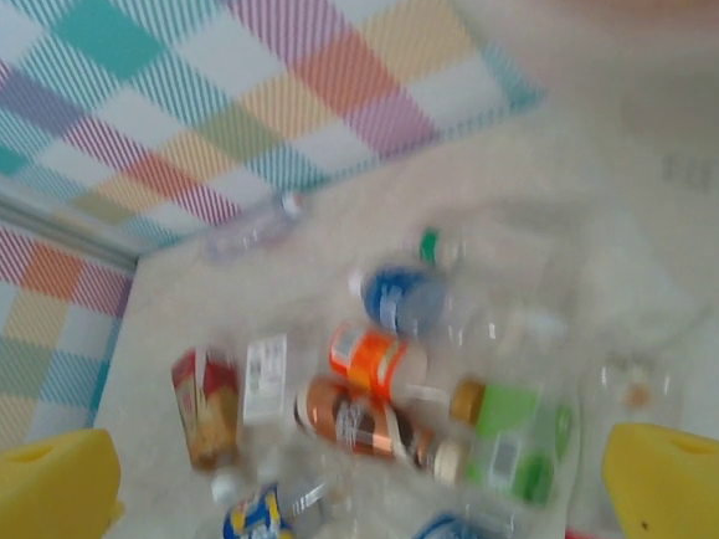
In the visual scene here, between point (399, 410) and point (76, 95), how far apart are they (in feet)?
1.71

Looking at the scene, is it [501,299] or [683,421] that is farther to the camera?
[501,299]

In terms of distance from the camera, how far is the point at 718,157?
386 millimetres

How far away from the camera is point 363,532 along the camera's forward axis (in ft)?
1.46

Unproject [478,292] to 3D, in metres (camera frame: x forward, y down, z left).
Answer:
(0.466, 0.022, -0.113)

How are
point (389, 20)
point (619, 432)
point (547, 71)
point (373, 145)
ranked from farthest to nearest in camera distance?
point (373, 145) > point (547, 71) > point (389, 20) > point (619, 432)

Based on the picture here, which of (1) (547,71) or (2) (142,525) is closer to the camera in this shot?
(1) (547,71)

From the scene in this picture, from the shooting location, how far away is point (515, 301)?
43.9 centimetres

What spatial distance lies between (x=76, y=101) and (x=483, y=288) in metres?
0.53

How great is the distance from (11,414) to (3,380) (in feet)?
0.18

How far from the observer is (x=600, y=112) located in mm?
462

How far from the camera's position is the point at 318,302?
0.59m

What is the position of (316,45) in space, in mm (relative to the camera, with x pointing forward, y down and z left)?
(487, -225, 44)

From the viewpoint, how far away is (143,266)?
0.91 m

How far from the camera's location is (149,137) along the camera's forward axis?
0.63m

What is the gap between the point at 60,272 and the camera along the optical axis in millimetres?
869

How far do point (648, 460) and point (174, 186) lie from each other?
2.470ft

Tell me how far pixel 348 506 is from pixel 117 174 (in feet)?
1.86

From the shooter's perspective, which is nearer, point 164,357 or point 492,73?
point 492,73

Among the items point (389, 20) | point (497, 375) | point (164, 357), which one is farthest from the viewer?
point (164, 357)

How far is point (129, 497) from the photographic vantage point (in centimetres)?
67.3

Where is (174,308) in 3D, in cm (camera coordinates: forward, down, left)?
(78.7, 6.4, 30.1)

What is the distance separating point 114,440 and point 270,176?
0.47 metres
